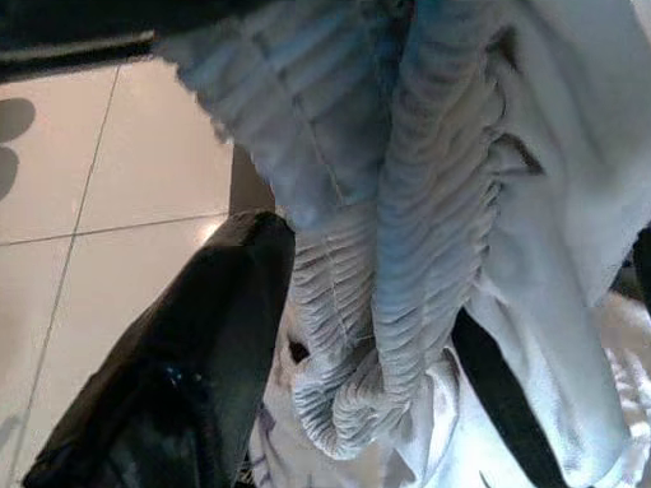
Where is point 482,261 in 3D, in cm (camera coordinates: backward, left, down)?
(-11.9, -3.7, 0.4)

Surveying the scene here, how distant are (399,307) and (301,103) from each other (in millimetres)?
53

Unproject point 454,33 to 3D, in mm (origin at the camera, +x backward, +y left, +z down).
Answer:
(-68, -18, -29)

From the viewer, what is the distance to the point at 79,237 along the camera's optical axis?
1038mm

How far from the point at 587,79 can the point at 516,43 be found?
0.022 meters

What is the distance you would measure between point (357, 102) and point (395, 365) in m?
0.076

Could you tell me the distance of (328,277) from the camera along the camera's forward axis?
0.387 feet

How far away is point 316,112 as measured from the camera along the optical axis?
0.262ft

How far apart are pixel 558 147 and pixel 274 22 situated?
7.2 centimetres

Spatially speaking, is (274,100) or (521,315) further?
(521,315)

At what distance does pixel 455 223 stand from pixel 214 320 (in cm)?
5.5

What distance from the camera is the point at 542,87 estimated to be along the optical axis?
0.328 feet

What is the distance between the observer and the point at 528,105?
0.328ft

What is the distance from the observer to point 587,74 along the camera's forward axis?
0.102 m

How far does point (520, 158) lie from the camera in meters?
0.106

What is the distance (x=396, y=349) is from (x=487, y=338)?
0.140ft

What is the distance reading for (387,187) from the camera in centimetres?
8.5

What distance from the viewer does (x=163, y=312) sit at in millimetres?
67

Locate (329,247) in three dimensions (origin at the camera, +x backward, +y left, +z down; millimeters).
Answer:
(-109, -1, 1)

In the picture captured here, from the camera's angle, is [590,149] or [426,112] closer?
[426,112]
